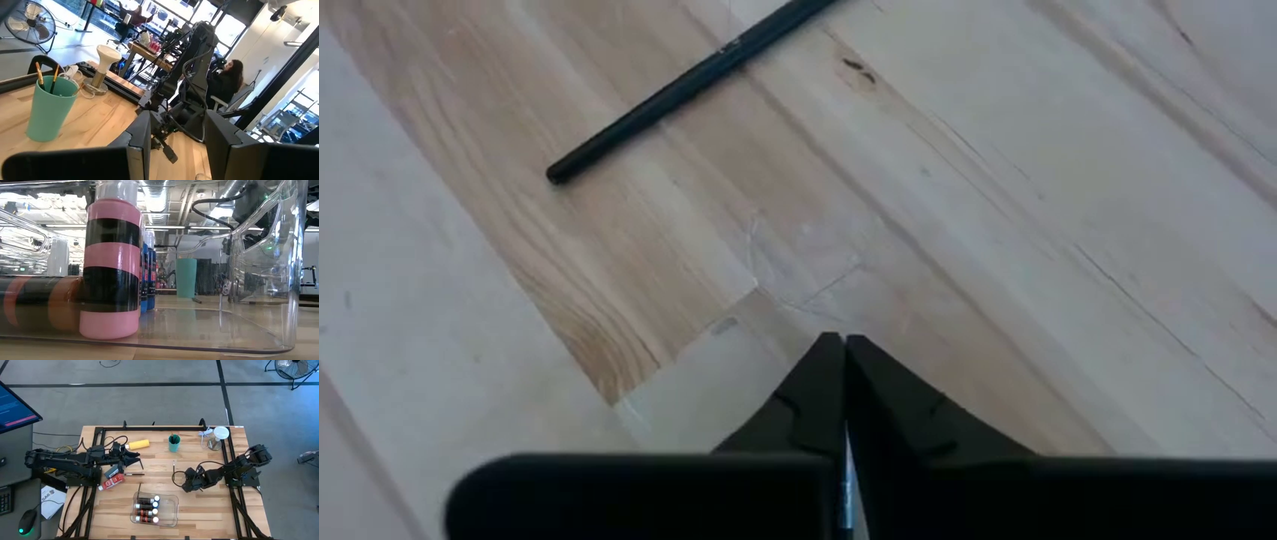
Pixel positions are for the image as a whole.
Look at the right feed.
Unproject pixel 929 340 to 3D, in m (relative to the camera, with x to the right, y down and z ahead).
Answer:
(0.028, 0.014, 0.104)

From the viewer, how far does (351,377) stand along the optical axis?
0.097 m

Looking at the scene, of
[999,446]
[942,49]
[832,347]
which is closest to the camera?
[999,446]

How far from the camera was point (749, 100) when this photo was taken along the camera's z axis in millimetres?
113

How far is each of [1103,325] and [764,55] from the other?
99 mm

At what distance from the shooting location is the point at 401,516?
0.305 ft

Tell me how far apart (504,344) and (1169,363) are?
142 mm

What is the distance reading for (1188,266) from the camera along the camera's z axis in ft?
0.361

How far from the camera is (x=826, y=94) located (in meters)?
0.115

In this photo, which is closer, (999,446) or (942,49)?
(999,446)

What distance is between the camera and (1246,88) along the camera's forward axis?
12.1cm

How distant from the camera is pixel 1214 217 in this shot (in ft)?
0.370

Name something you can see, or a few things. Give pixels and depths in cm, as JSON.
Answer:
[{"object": "thin black paint brush", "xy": [687, 87], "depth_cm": 11.2}]

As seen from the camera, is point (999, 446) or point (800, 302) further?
point (800, 302)

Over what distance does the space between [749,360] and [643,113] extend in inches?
2.37

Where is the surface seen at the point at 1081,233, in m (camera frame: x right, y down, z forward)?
(0.065, -0.009, 0.110)

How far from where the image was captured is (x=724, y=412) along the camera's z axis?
100 millimetres

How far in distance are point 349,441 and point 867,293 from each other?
0.107 meters
